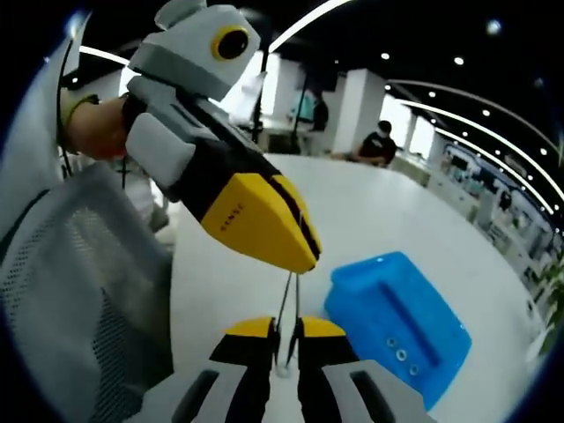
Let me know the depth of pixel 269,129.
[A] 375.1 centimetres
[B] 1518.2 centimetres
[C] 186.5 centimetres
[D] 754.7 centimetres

[C] 186.5 centimetres

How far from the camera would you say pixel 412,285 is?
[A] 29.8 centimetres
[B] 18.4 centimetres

[B] 18.4 centimetres

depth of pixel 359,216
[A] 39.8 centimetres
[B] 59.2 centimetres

[A] 39.8 centimetres

